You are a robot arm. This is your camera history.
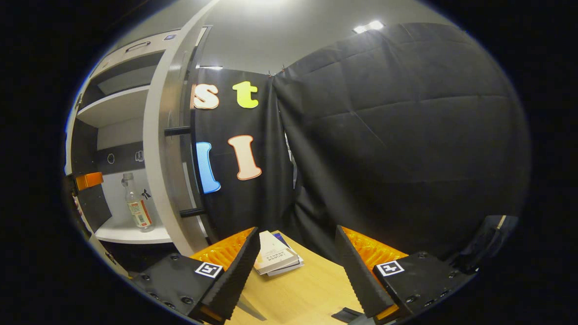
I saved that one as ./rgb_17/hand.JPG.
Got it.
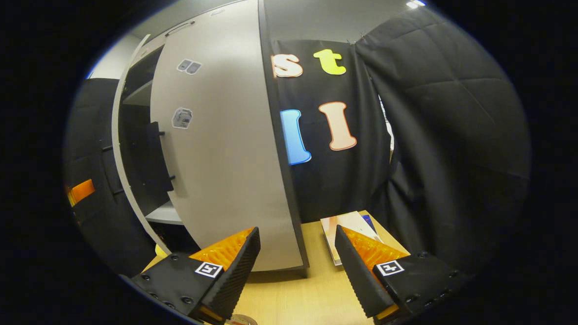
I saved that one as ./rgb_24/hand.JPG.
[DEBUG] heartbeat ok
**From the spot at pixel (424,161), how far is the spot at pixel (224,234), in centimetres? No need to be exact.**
86 cm.

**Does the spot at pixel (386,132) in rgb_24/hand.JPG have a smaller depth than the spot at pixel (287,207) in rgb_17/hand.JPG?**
Yes.

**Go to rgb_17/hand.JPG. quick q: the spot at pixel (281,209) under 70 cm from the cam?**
No.

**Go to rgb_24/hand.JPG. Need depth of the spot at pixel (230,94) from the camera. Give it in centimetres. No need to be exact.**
23 cm.

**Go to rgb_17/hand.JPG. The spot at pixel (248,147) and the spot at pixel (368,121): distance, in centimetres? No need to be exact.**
72 cm.

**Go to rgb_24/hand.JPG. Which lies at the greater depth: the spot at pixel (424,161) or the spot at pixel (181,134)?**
The spot at pixel (424,161).

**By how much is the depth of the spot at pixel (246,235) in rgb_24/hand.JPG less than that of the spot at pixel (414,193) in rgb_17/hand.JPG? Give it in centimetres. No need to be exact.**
38 cm.

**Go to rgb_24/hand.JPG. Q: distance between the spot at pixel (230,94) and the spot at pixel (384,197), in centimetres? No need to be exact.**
101 cm.

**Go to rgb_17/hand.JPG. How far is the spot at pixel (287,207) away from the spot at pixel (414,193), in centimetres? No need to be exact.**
80 cm.

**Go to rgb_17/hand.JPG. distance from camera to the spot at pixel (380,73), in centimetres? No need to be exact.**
54 cm.

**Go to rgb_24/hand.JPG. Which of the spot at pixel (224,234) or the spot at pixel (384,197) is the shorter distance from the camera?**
The spot at pixel (224,234).

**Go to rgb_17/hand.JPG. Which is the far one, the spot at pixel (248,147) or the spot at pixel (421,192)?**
The spot at pixel (248,147).

